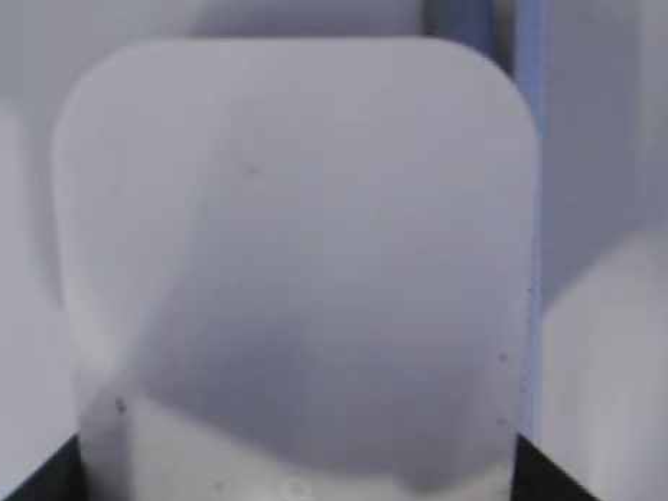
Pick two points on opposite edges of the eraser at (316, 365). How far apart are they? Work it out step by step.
Real size ≈ 6.1 cm
Edges: (78, 365), (520, 365)
Apparent size = 520 - 78 = 442 px
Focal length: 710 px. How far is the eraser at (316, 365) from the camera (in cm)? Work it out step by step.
Depth = focal length * real size / apparent size = 710 * 6.1 / 442 = 9.8 cm
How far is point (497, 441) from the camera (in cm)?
10.2
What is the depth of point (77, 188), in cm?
9.1
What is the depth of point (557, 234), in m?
0.135
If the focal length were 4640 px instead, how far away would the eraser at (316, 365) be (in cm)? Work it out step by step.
Depth = focal length * real size / apparent size = 4640 * 6.1 / 442 = 64.0 cm
